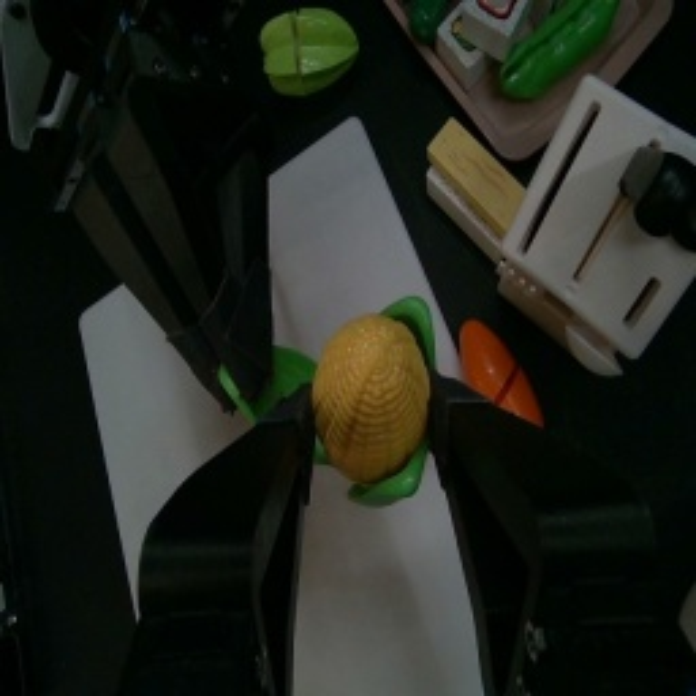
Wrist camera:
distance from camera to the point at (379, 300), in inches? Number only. 10.7
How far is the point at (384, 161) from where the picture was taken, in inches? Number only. 11.5
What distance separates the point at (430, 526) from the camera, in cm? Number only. 23.6
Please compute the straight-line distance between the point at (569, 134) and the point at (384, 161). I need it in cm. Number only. 14.8
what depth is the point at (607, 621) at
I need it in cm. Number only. 6.8
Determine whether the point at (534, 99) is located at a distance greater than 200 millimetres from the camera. Yes.
